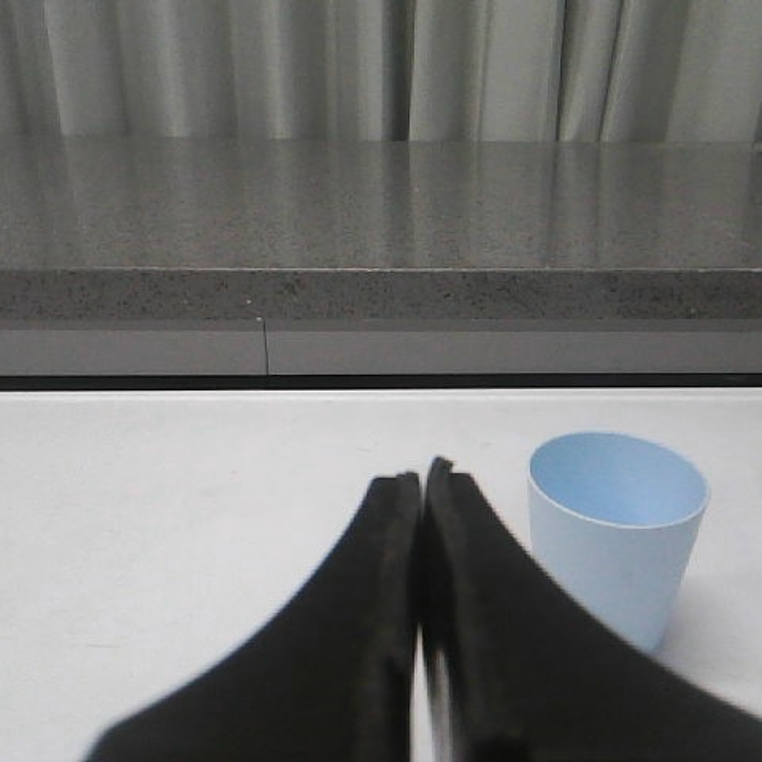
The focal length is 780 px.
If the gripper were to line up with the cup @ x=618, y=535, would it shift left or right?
Right.
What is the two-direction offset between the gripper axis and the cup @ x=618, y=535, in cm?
8.1 cm to the right, 10.6 cm down.
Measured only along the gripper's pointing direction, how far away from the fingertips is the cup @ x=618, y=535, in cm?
16.6 cm.
